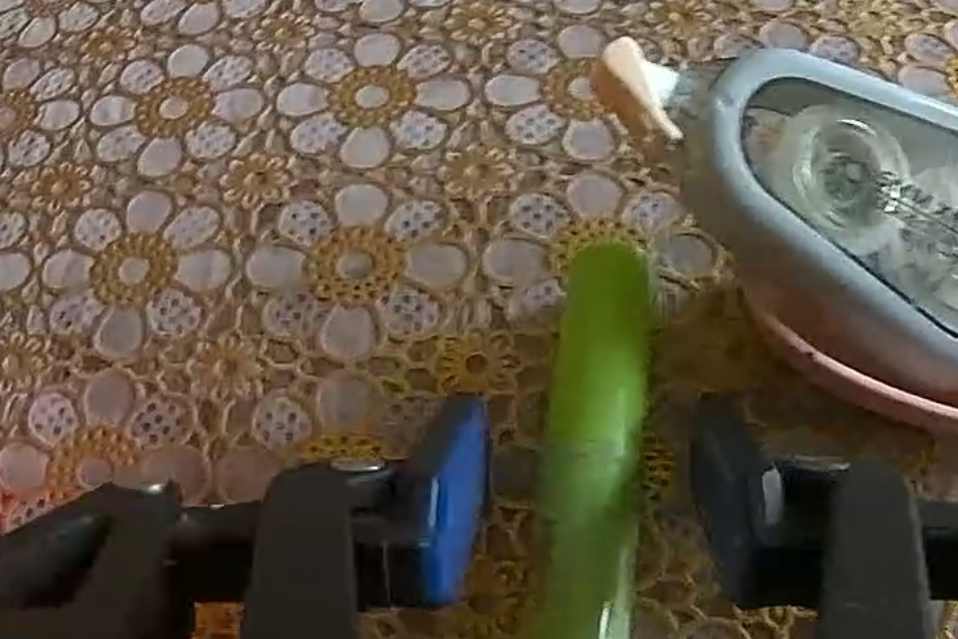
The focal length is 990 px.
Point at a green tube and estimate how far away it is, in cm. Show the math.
Location: (594, 435)
Edges: (538, 462), (644, 470)
Size in the image = sqrt((644 - 538)**2 + (470 - 462)**2) = 106 px
True size ~ 1.7 cm
Distance = focal length * true size / size in the image = 990 * 1.7 / 106 = 15.9 cm
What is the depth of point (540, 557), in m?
0.14
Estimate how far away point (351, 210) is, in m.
0.20
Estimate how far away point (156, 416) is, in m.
0.17
